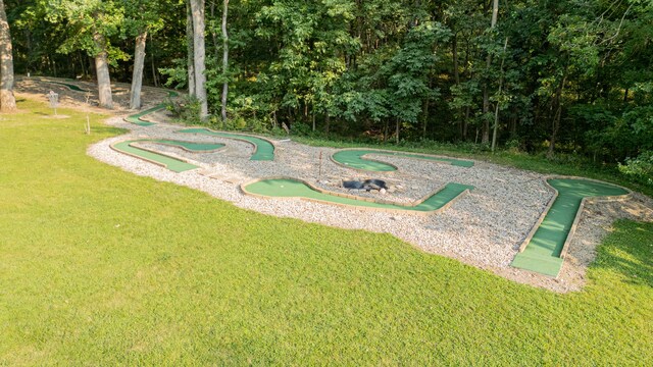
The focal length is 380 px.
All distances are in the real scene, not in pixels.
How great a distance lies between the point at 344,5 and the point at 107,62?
1127 centimetres

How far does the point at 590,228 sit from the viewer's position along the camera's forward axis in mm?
6570

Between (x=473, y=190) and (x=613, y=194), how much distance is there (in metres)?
3.02

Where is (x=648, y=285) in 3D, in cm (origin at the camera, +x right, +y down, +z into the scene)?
(412, 131, 490)

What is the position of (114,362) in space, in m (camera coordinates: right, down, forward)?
(-1.90, 1.61, 3.45)

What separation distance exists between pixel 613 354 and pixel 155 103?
21.0 m

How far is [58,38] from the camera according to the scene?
24859 mm

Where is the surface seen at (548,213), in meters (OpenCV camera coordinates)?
(4.12, 0.56, 7.12)

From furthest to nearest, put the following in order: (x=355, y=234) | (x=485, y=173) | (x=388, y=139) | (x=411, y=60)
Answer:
1. (x=388, y=139)
2. (x=411, y=60)
3. (x=485, y=173)
4. (x=355, y=234)

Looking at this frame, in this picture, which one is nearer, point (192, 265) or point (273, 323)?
point (273, 323)

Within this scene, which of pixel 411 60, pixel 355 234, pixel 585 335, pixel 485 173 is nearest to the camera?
pixel 585 335

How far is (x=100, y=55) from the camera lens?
679 inches

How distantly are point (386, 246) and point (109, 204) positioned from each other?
16.4 feet

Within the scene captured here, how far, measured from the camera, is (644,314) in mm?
4293

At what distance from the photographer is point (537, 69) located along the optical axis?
1305 cm

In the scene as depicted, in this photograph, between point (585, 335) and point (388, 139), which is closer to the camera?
point (585, 335)

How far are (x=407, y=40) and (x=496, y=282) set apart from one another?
1234 cm

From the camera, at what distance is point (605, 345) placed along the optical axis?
378 cm

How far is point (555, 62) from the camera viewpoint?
11.7 m

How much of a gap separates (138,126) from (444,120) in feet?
43.4

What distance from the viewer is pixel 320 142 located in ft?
44.0

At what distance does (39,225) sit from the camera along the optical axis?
5.97 meters
